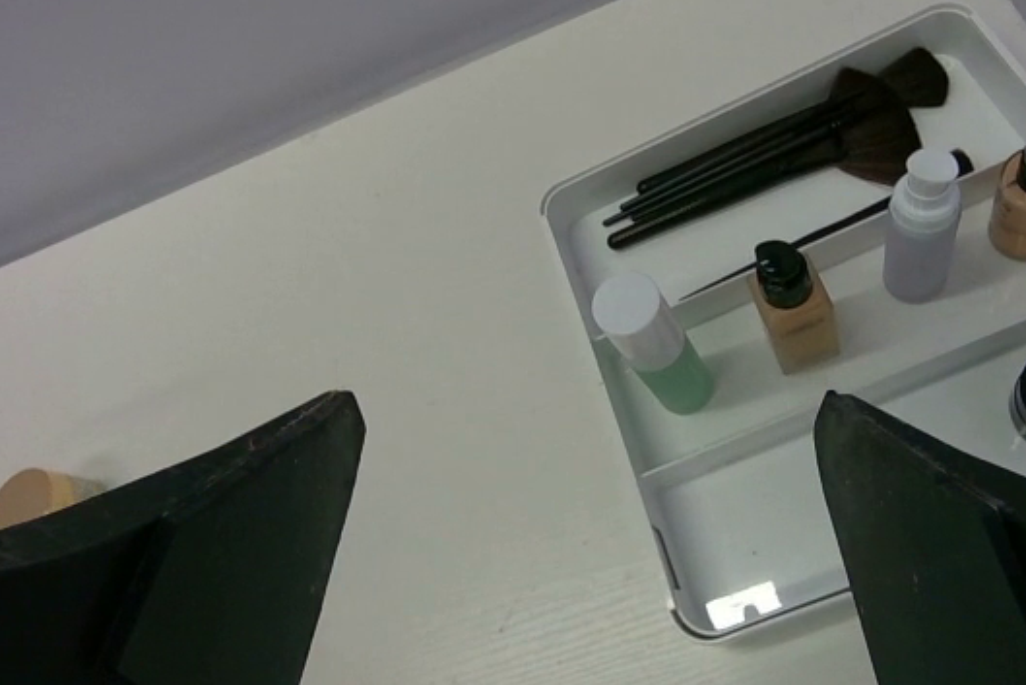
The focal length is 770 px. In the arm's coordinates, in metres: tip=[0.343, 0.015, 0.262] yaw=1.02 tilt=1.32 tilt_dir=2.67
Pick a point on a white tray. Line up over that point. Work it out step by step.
White tray: pixel (755, 509)
Spot straight below the gripper: (761, 567)
Error right in the picture ≈ 0.000 m
Error up in the picture ≈ 0.028 m
Picture right, in the arm's axes = (cos(yaw), sin(yaw)) = (cos(1.02), sin(1.02)) = (0.523, 0.852)
Picture up, in the arm's axes = (-sin(yaw), cos(yaw)) = (-0.852, 0.523)
Move = error right × picture right + error up × picture up = 0.000 × (0.523, 0.852) + 0.028 × (-0.852, 0.523) = (-0.024, 0.015) m
New position = tip + move = (0.343, 0.015) + (-0.024, 0.015) = (0.319, 0.030) m
Length of the move = √((-0.024)² + 0.015²) = 0.028 m
Already lined up (within 0.02 m)? 0.028 ≥ 0.02, so no
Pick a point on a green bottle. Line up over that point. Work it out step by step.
Green bottle: pixel (650, 346)
Spot straight below the gripper: (761, 567)
Error right in the picture ≈ -0.026 m
Error up in the picture ≈ 0.080 m
Picture right, in the arm's axes = (cos(yaw), sin(yaw)) = (cos(1.02), sin(1.02)) = (0.523, 0.852)
Picture up, in the arm's axes = (-sin(yaw), cos(yaw)) = (-0.852, 0.523)
Move = error right × picture right + error up × picture up = -0.026 × (0.523, 0.852) + 0.080 × (-0.852, 0.523) = (-0.082, 0.020) m
New position = tip + move = (0.343, 0.015) + (-0.082, 0.020) = (0.261, 0.035) m
Length of the move = √((-0.082)² + 0.020²) = 0.084 m
Already lined up (within 0.02 m)? 0.084 ≥ 0.02, so no
